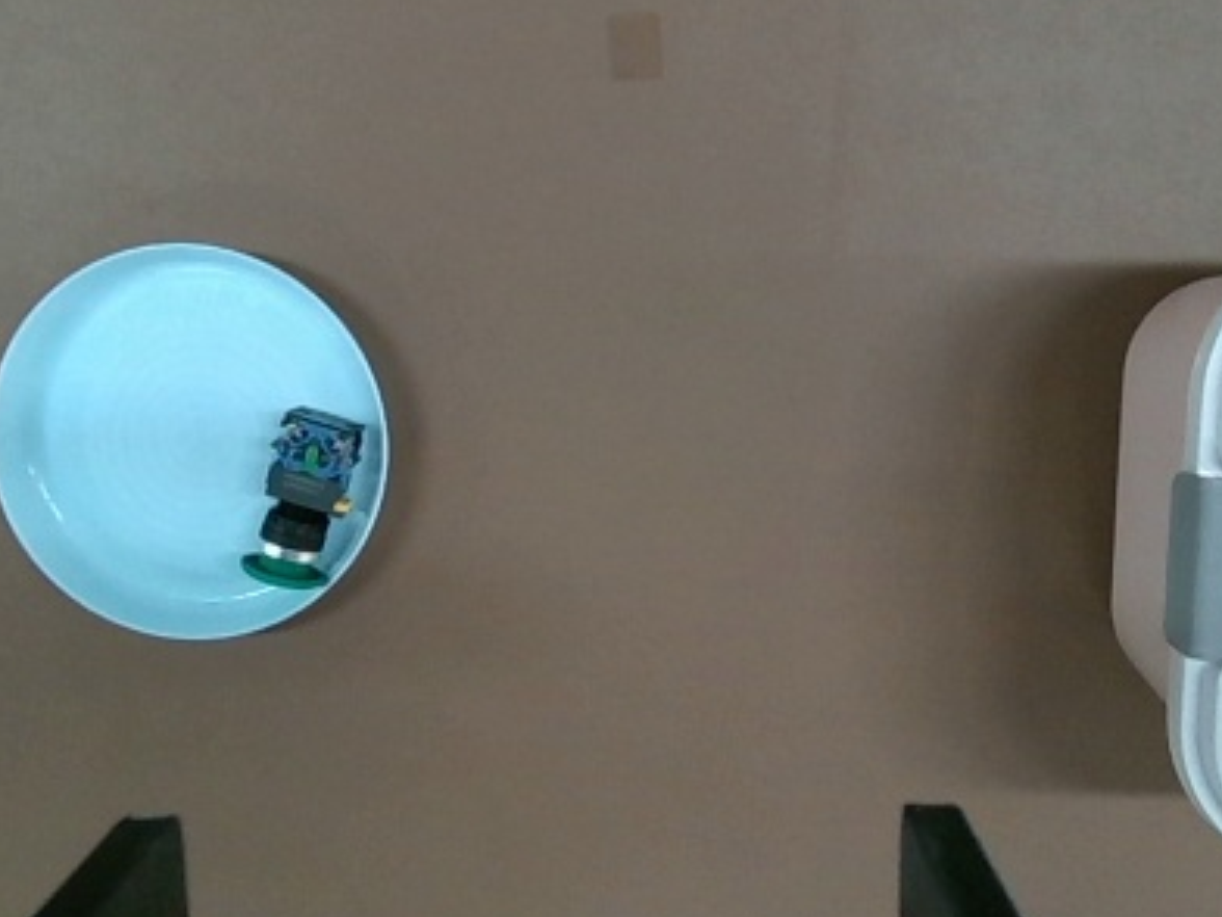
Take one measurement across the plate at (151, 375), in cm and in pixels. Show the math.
Real span ≈ 18.4 cm
Edges: (188, 244), (188, 637)
Span in the image = 637 − 244 = 393 px
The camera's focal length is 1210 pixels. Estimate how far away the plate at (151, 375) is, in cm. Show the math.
Distance = focal length × real span ÷ span in the image = 1210 × 18.4 ÷ 393 = 56.7 cm
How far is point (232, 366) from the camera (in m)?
0.565
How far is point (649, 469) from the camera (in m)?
0.569
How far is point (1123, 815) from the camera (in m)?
0.585
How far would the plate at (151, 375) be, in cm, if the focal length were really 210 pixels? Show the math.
Distance = focal length × real span ÷ span in the image = 210 × 18.4 ÷ 393 = 9.8 cm
